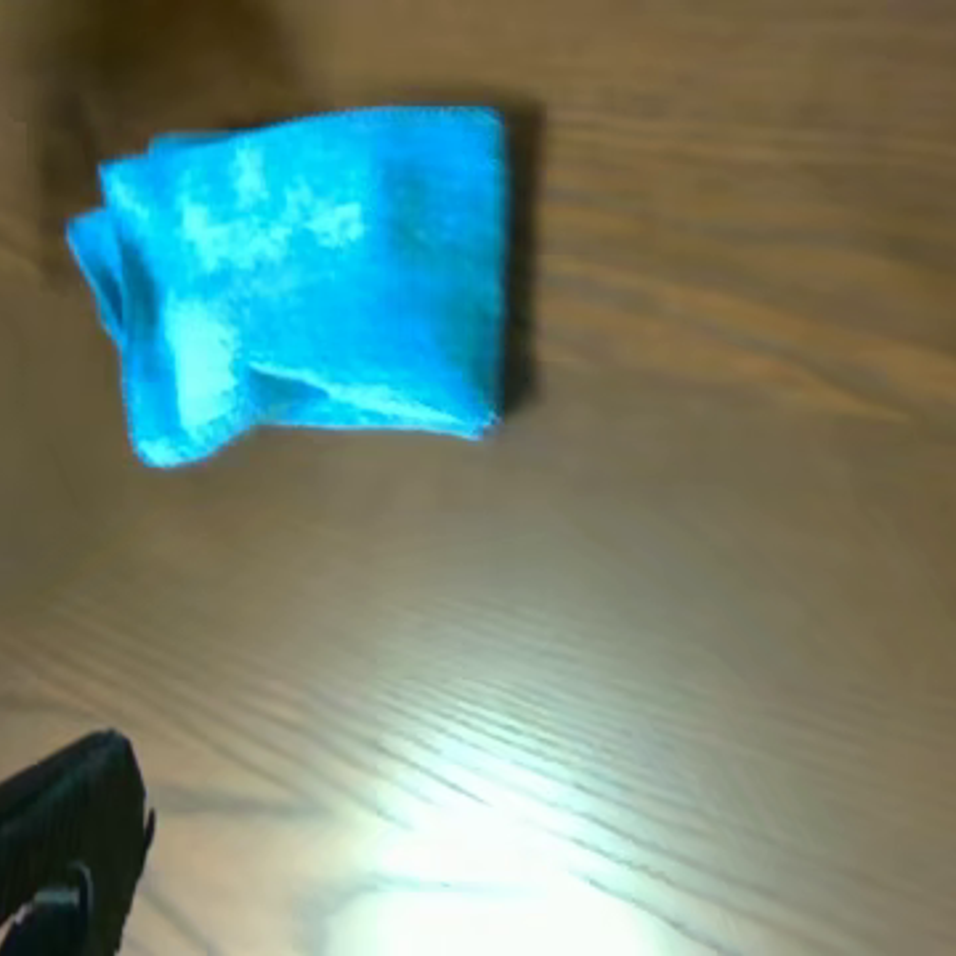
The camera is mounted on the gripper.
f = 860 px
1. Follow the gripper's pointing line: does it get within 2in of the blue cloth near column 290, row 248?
no
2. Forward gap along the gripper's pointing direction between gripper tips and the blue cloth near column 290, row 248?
8.7in
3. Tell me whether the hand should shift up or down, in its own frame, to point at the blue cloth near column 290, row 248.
up
